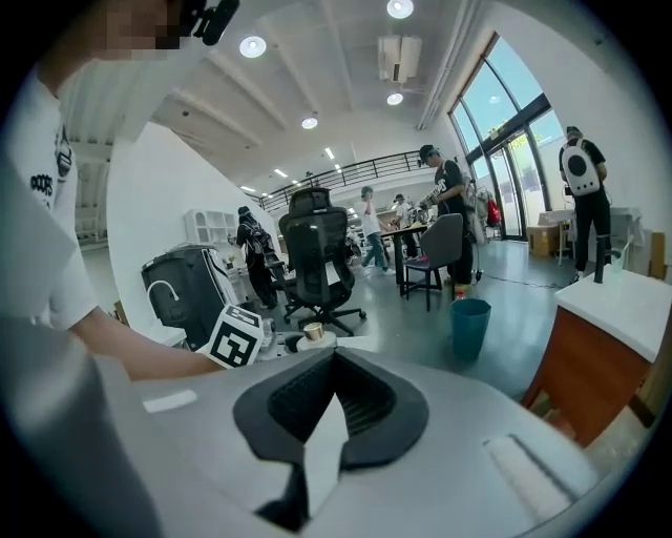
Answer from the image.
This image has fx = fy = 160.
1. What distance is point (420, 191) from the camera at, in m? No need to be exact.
5.40
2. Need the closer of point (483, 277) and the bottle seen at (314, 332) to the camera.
bottle seen at (314, 332)
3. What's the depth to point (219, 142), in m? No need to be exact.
4.30
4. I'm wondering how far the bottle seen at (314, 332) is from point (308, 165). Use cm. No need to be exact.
729
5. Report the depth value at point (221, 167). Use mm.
5342
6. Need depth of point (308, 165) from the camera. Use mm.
5900
